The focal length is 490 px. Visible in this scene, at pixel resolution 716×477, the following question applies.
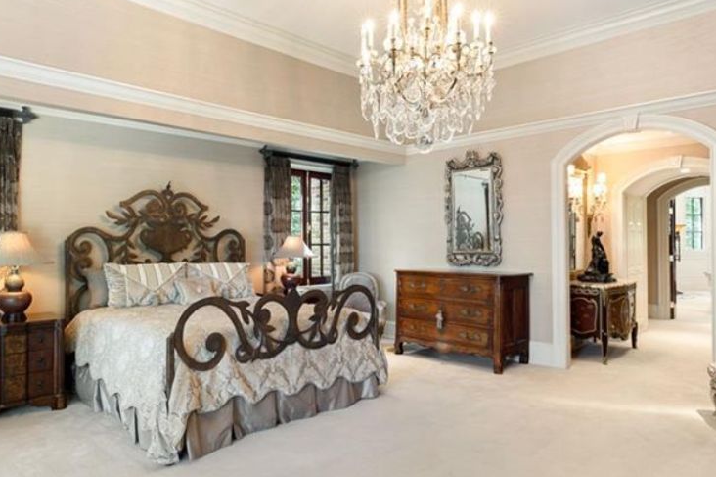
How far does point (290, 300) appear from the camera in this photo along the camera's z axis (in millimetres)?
3950

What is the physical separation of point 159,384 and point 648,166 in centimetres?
767

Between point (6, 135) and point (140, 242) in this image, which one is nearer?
point (6, 135)

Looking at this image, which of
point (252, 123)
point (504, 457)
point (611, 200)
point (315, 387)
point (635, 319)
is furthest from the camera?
point (611, 200)

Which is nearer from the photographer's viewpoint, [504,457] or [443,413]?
[504,457]

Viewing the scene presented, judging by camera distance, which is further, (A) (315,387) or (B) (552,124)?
(B) (552,124)

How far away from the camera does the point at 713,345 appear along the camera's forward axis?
489cm

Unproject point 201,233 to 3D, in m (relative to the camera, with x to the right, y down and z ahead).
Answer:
(-1.89, -0.05, 5.64)

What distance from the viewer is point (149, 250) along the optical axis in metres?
5.19

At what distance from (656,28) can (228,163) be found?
473 cm

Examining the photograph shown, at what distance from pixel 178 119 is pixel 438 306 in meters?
3.60

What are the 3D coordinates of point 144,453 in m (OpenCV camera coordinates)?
(-1.46, 1.45, 3.17)

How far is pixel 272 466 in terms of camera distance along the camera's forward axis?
3038 millimetres

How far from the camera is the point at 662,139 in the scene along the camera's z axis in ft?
25.4

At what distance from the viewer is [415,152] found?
7088mm

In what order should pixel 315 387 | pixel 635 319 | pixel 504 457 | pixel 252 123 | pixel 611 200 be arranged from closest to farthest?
pixel 504 457, pixel 315 387, pixel 252 123, pixel 635 319, pixel 611 200

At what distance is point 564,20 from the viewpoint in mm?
5254

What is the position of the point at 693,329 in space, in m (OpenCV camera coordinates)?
(5.37, 1.49, 8.65)

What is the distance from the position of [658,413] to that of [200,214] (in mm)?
4829

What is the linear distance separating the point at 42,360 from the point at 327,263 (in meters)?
4.14

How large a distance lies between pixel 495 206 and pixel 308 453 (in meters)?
4.02

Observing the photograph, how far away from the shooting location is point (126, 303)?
177 inches

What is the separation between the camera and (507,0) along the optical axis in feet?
15.6
